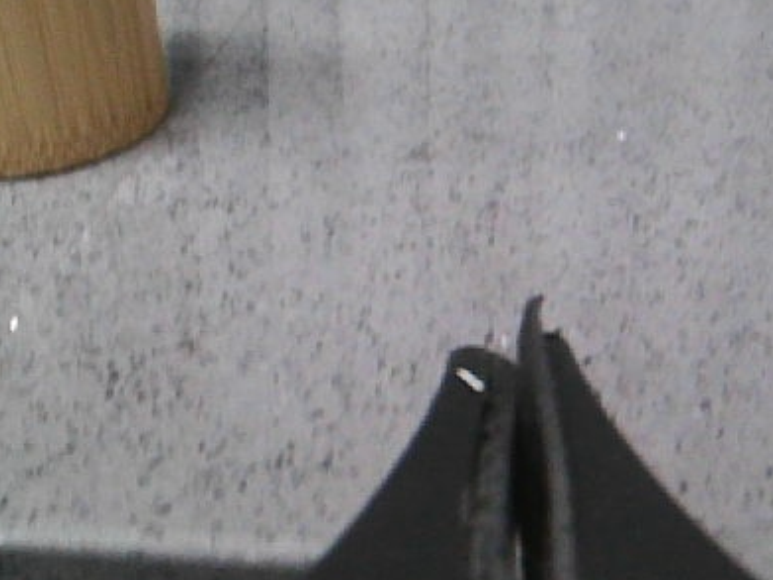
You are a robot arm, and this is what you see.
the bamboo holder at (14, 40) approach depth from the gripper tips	0.16 metres
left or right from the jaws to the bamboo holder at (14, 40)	left
